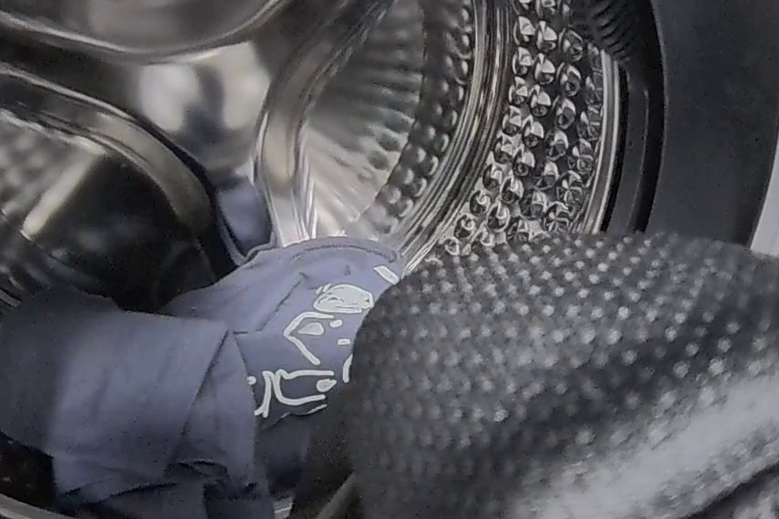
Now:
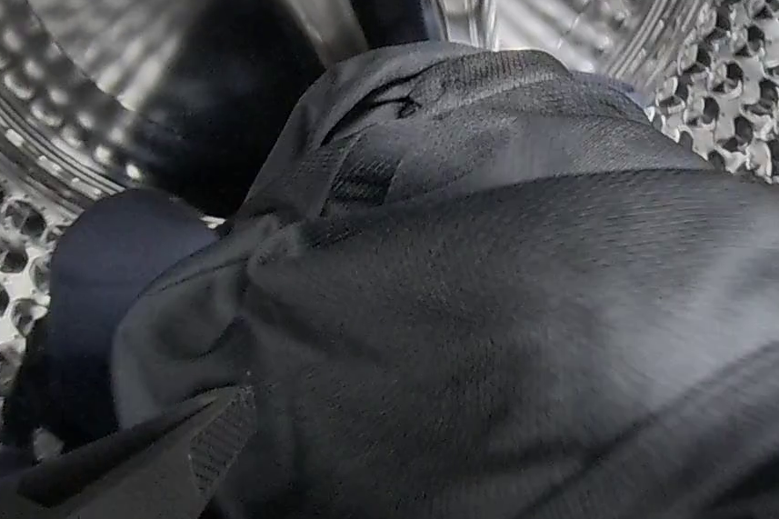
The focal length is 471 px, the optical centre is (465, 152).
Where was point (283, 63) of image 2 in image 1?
[155, 229]
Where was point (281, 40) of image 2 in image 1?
[155, 215]
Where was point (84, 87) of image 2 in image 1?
[4, 229]
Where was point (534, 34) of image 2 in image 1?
[334, 208]
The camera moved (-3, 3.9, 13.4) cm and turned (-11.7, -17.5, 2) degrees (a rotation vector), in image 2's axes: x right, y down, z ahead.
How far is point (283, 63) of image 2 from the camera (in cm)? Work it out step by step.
Match in image 1: (155, 229)
Lens distortion: too large to triangulate
Estimated depth ≈ 23.8 cm
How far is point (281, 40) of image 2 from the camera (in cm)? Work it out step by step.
Match in image 1: (155, 215)
Lens distortion: too large to triangulate
Estimated depth ≈ 23.1 cm
